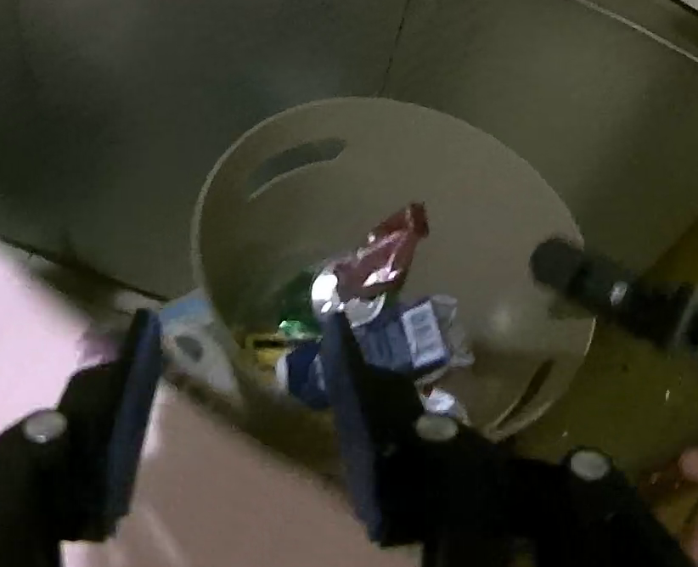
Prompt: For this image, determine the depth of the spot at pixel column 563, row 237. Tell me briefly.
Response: The distance from the camera to the spot at pixel column 563, row 237 is 11.7 inches.

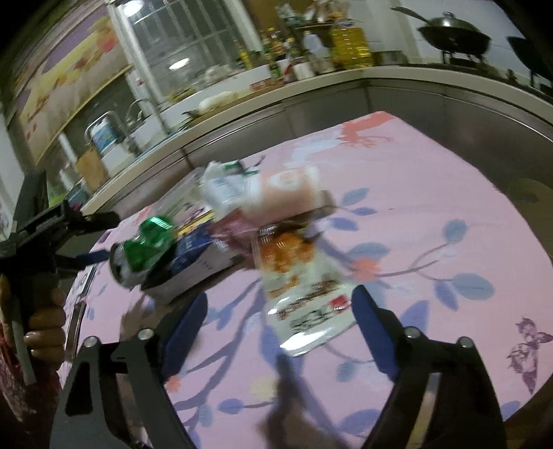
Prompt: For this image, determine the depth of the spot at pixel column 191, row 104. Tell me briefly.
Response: The distance from the camera to the spot at pixel column 191, row 104 is 36.8 inches.

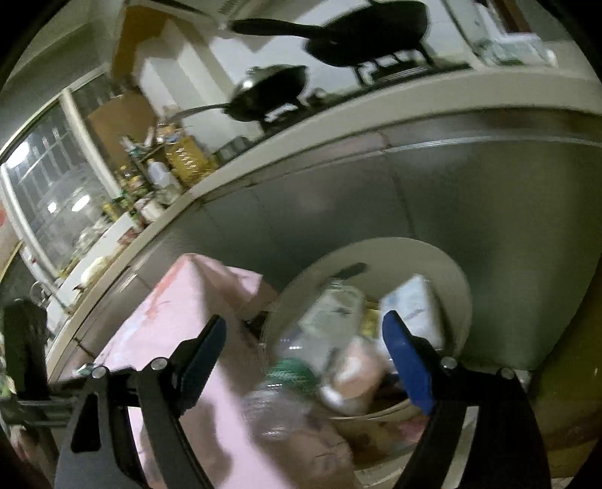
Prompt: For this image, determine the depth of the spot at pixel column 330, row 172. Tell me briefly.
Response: The distance from the camera to the spot at pixel column 330, row 172 is 15.3 inches.

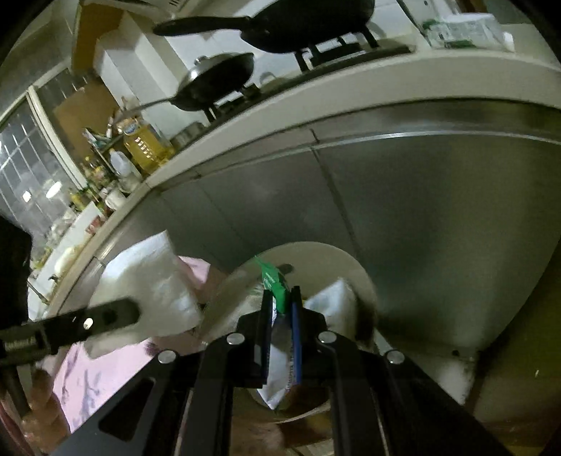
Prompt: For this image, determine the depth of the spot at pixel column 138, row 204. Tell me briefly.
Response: The distance from the camera to the spot at pixel column 138, row 204 is 30.0 inches.

